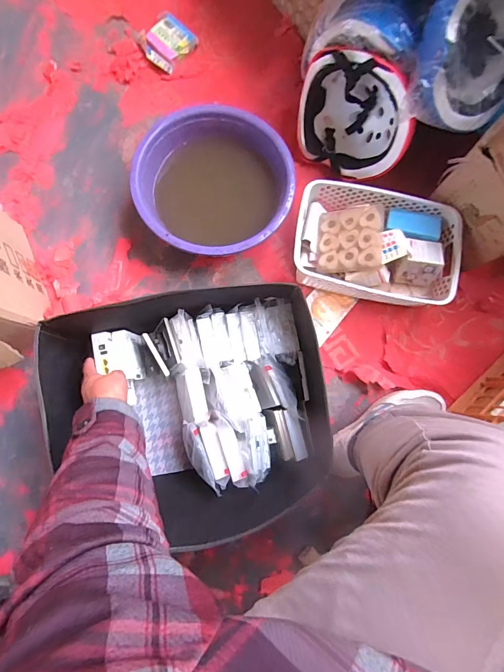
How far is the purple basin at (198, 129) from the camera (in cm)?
72.3
